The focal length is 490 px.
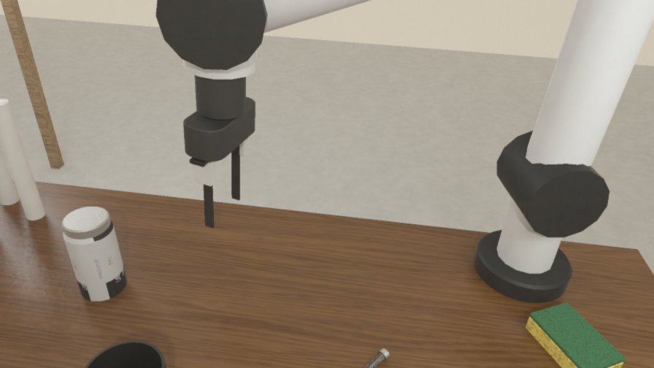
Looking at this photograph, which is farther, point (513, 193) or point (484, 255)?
point (484, 255)

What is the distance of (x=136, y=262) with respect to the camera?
30.41 inches

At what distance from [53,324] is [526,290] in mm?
666

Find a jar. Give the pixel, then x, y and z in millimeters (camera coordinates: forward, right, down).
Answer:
(94, 253), at (651, -310, 93)

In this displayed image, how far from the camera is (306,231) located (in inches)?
33.79

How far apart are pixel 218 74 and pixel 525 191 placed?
0.42m

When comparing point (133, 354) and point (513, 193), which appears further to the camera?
point (513, 193)

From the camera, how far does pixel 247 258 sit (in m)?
0.79

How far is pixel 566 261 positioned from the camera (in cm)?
76.1

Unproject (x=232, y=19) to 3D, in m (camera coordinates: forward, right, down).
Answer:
(0.490, -0.095, -0.165)

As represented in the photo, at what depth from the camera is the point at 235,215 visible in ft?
2.92

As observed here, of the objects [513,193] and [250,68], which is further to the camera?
[513,193]

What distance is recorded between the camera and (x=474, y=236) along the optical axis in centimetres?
86.5

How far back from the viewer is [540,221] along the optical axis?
0.66m

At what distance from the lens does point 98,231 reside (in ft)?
2.11

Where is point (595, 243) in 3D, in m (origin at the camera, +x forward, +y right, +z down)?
(2.340, 1.285, 0.285)

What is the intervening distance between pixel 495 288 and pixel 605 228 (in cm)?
205.3

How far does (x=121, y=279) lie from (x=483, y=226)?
2024mm
